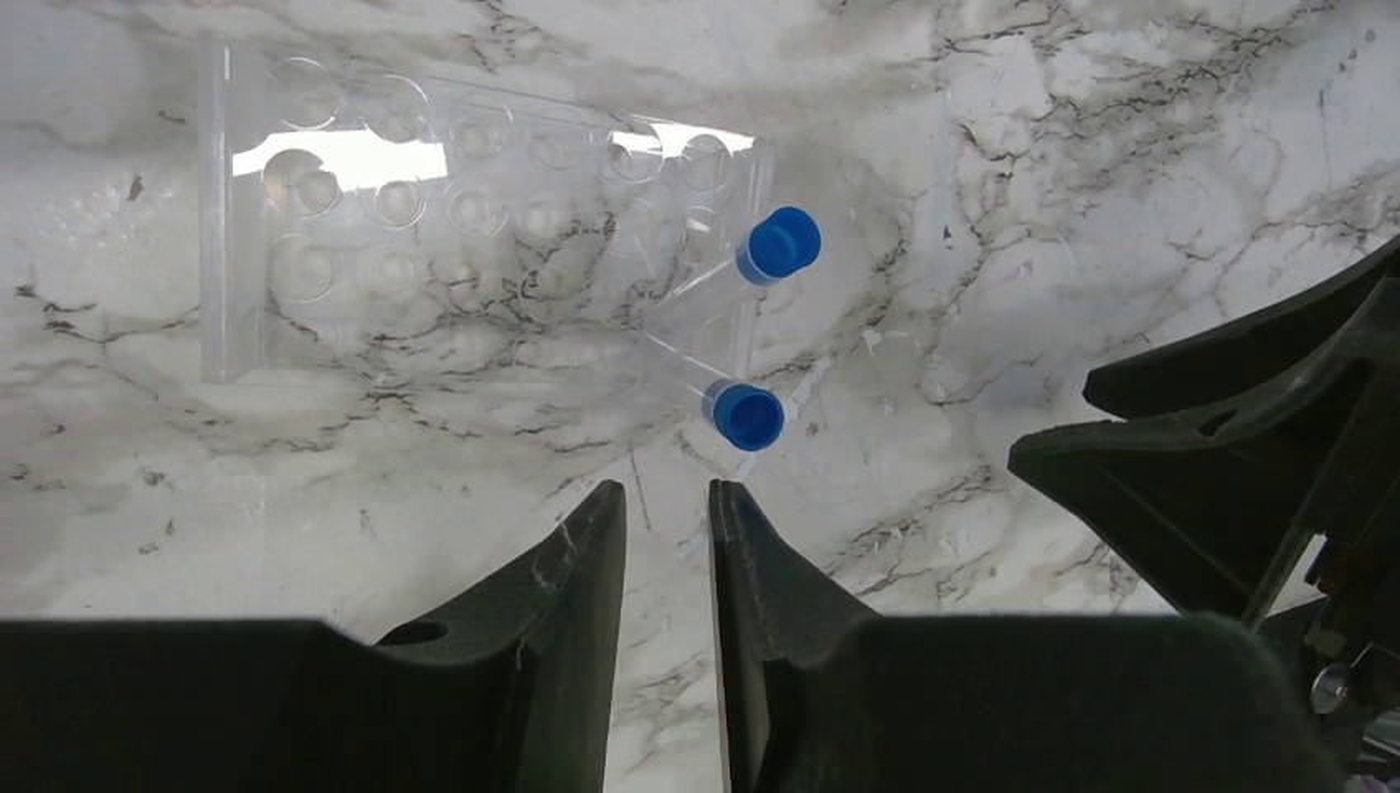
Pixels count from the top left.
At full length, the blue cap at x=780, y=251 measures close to 0.7 in.
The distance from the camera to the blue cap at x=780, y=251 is 5.6 in.
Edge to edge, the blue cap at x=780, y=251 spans 0.5 in.
